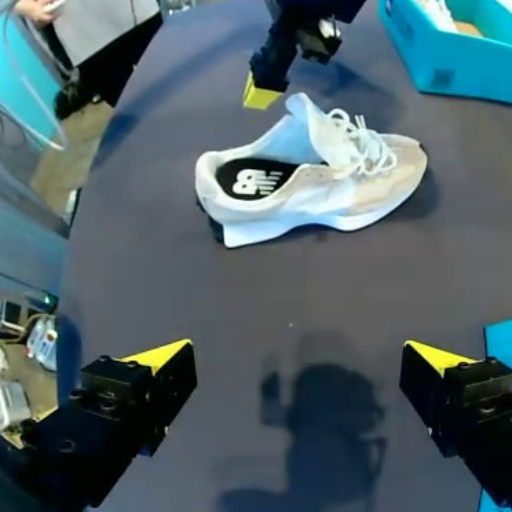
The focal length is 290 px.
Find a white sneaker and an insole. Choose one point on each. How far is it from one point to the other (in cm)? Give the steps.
White sneaker: at (321, 169), depth ≈ 27.5 cm
Insole: at (249, 178), depth ≈ 32.5 cm
Offset across the image ≈ 7.8 cm
Depth offset = 32.5 - 27.5 = 5.0 cm
Straight-line distance = √(offset across the image² + depth offset²) = √(7.8² + 5.0²) = 9.3 cm
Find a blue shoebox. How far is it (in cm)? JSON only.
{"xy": [501, 64], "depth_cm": 34.8}
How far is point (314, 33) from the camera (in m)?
0.154
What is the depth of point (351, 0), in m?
0.141
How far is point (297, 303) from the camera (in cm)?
33.7
